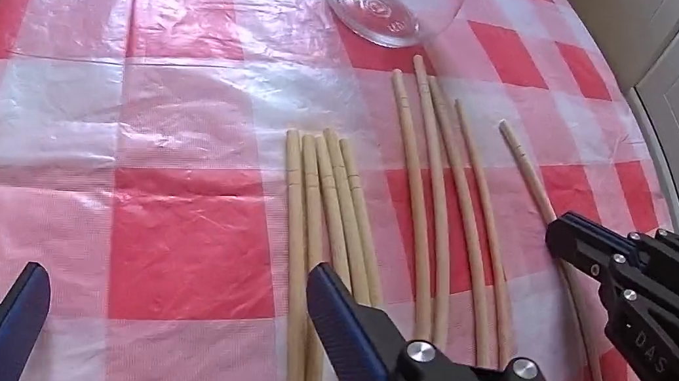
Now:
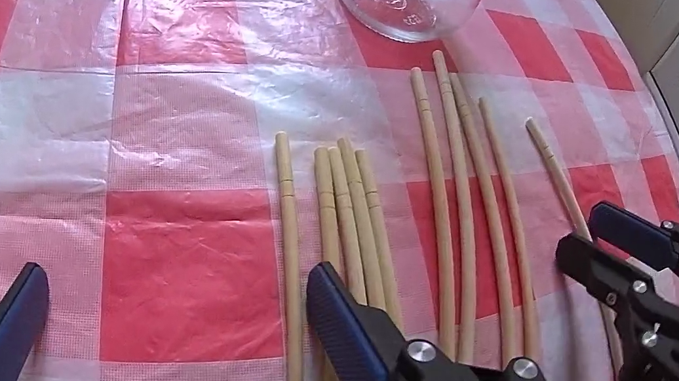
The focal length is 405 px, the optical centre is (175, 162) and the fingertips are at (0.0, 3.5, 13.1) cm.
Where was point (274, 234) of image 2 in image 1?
[265, 208]
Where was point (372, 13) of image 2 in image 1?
[359, 19]
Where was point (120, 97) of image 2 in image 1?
[128, 85]
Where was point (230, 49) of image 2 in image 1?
[228, 47]
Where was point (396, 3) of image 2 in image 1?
[381, 11]
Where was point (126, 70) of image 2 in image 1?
[133, 61]
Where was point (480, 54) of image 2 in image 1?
[458, 60]
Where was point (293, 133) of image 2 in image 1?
[285, 123]
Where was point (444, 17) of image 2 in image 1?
[425, 25]
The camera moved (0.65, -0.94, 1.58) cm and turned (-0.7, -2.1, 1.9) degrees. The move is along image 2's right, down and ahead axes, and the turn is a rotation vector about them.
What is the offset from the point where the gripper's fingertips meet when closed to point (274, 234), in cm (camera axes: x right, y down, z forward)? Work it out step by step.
Same point in image 1: (265, 208)
Lens distortion: small
Without the rotation = (265, 208) rotated by (0.7, 2.1, -1.9) degrees = (282, 200)
Disparity in y = 200 - 234 = -34 px
Pixels from centre = 200 - 162 = 38 px
Depth = (focal length × move down - pixels from centre × move ahead) / disparity = (405 × (-0.94) - 38 × 1.58) / (-34) = (-380.7 - 60.04) / (-34) = -440.74 / (-34) = 13.0 cm
Right of the camera ≈ 3.3 cm
Down from the camera ≈ 2.4 cm
From the fingertips = (right, down, depth) - fingertips = (3.3, 2.4, 13.0) - (0.0, 3.5, 13.1) = (3.3, -1.1, -0.1) cm
Would closing now pinch that exact spot? maybe
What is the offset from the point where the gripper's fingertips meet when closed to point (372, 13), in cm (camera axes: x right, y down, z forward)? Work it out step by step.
Same point in image 1: (359, 19)
Lens distortion: too large to triangulate
Depth by eye ≈ 16.7 cm
Right of the camera ≈ 9.4 cm
Down from the camera ≈ -7.1 cm
From the fingertips = (right, down, depth) - fingertips = (9.4, -7.1, 16.7) - (0.0, 3.5, 13.1) = (9.4, -10.6, 3.6) cm
Would closing now pinch that exact spot? no
